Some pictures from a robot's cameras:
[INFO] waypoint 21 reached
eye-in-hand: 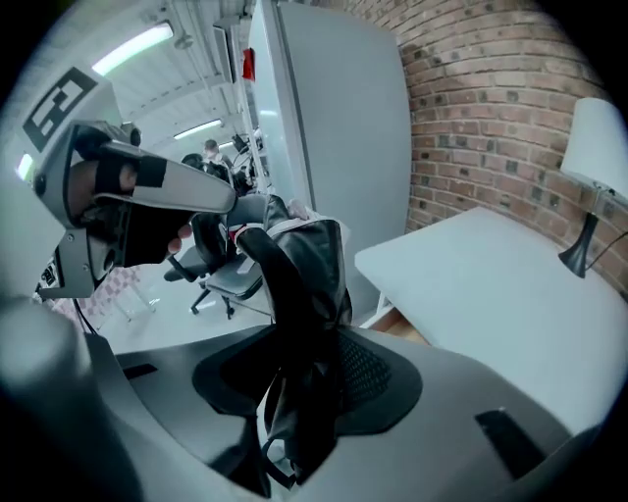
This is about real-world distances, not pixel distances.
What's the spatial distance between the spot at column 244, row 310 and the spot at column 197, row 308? I get 526 mm.
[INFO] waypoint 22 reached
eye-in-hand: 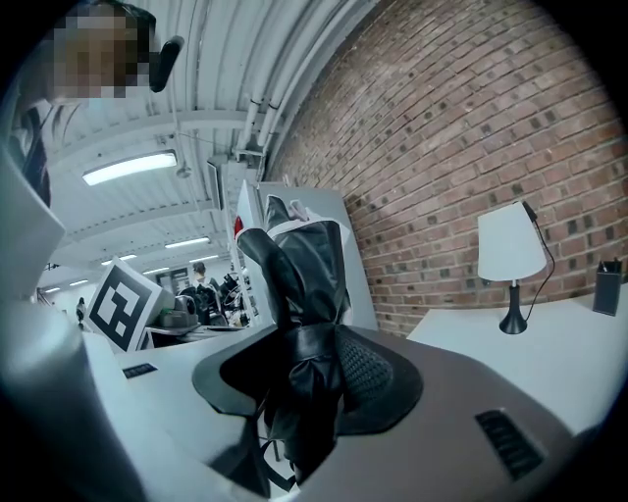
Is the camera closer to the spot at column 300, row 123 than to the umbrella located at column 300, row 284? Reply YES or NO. NO
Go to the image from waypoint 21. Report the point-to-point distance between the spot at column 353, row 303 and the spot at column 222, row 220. About 1056 mm.
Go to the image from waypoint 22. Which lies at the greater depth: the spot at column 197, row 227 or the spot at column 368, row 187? It's the spot at column 197, row 227.
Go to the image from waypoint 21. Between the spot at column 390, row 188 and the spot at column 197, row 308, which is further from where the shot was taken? I'd go with the spot at column 197, row 308.
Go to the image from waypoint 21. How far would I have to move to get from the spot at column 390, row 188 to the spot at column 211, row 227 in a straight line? Somewhere around 1085 mm.
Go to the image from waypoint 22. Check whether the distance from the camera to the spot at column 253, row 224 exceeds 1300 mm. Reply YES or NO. NO
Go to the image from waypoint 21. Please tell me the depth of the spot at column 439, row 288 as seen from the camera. Roughly 153 mm from the viewpoint.
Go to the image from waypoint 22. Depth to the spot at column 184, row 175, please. Its depth is about 1242 mm.
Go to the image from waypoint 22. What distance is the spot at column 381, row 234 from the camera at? It's roughly 738 mm from the lens.
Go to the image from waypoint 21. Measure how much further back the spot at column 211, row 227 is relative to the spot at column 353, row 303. By about 122 mm.
